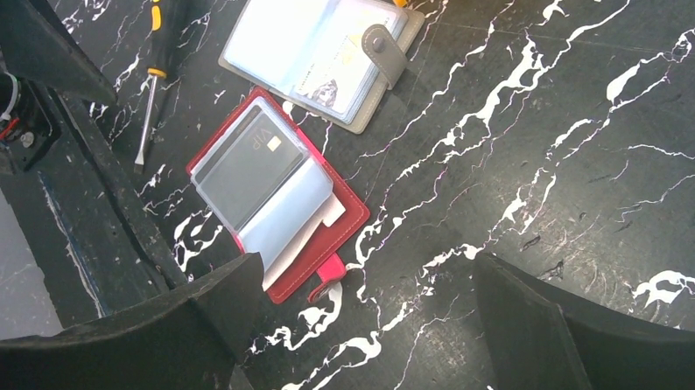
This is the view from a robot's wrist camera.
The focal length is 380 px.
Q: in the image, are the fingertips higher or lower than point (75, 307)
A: higher
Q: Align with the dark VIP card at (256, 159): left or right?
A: left
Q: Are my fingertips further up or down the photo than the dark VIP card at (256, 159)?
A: down
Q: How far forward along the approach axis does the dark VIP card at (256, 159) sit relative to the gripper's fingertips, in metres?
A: 0.149
